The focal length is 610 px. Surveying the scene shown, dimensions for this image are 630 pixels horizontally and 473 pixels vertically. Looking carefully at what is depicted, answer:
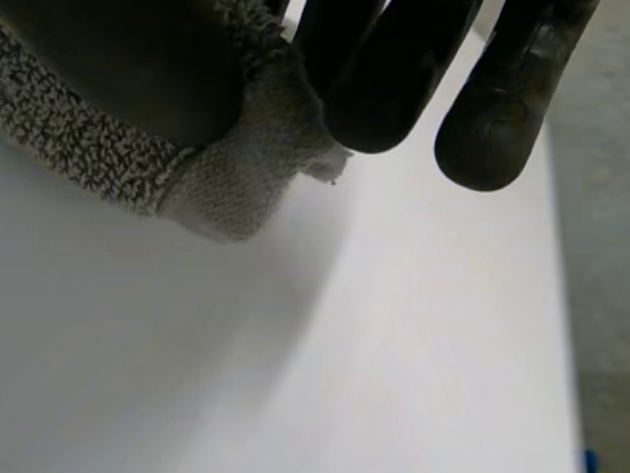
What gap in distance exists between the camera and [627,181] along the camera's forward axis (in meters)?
0.633

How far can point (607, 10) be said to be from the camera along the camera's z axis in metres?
0.557

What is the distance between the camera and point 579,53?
1.921 ft

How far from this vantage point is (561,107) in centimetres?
61.8
